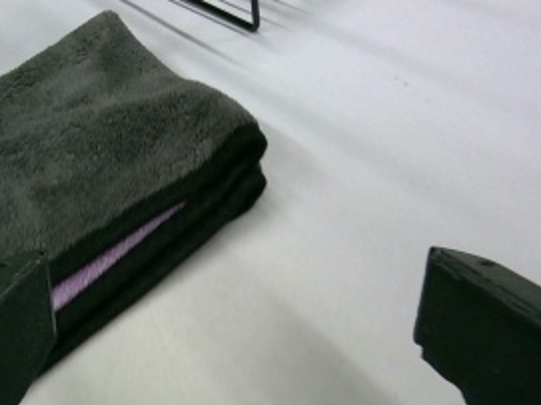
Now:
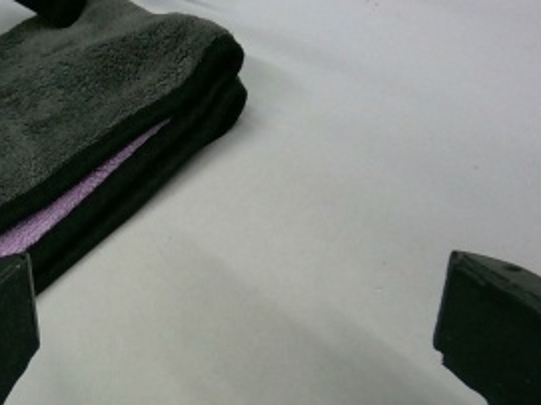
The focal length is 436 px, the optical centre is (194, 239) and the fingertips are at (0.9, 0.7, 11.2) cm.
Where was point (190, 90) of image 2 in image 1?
[208, 174]
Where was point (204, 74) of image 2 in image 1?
[223, 160]
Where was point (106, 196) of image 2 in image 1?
[112, 282]
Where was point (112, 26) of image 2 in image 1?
[130, 84]
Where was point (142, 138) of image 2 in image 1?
[154, 222]
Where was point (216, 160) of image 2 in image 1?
[229, 249]
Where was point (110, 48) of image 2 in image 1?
[126, 117]
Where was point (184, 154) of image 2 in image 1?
[196, 241]
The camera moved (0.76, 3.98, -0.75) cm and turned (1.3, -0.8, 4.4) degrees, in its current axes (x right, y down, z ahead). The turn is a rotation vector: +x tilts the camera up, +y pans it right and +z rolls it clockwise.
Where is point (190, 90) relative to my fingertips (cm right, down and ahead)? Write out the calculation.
Match in image 1: (208, 174)
Lens distortion: small
Corrected for the turn = (208, 174) rotated by (-1.3, 0.8, -4.4) degrees = (209, 183)
Parallax in y = 183 - 90 = 93 px
Pixels from centre = 183 - 239 = -56 px
Depth = (focal length * move down - pixels from centre * move ahead) / parallax = (436 * 3.98 - (-56) * (-0.75)) / 93 = (1735.28 - 42) / 93 = 1693.28 / 93 = 18.2 cm
Right of the camera = (x - centre x) * depth / focal length = (190 - 194) * 18.2 / 436 = -0.2 cm
Down from the camera = (y - centre y) * depth / focal length = (90 - 239) * 18.2 / 436 = -6.2 cm
Offset = (right, down, depth) - fingertips = (-0.2, -6.2, 18.2) - (0.9, 0.7, 11.2) = (-1.1, -6.9, 7.0) cm
Between the fingers? no
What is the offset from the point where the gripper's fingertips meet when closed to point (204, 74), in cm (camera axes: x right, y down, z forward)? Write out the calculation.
Match in image 1: (223, 160)
Lens distortion: small
Corrected for the turn = (223, 160) rotated by (-1.3, 0.8, -4.4) degrees = (223, 168)
Parallax in y = 168 - 74 = 94 px
Pixels from centre = 168 - 239 = -71 px
Depth = (focal length * move down - pixels from centre * move ahead) / parallax = (436 * 3.98 - (-71) * (-0.75)) / 94 = (1735.28 - 53.25) / 94 = 1682.03 / 94 = 17.9 cm
Right of the camera = (x - centre x) * depth / focal length = (204 - 194) * 17.9 / 436 = 0.4 cm
Down from the camera = (y - centre y) * depth / focal length = (74 - 239) * 17.9 / 436 = -6.8 cm
Offset = (right, down, depth) - fingertips = (0.4, -6.8, 17.9) - (0.9, 0.7, 11.2) = (-0.5, -7.5, 6.7) cm
Between the fingers? no
